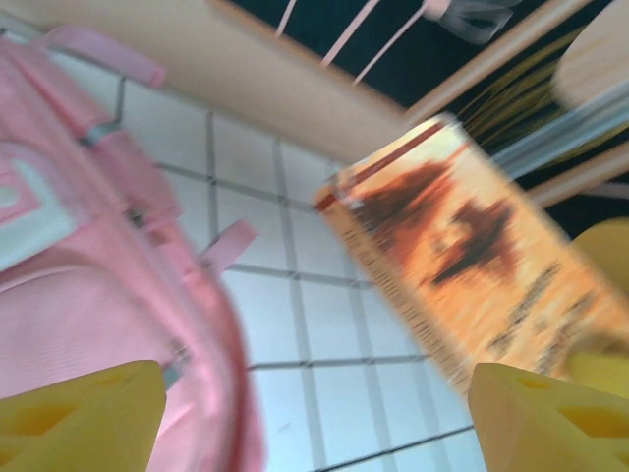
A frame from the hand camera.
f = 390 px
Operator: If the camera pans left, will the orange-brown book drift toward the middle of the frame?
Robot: No
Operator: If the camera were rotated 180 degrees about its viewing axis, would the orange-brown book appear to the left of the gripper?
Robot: Yes
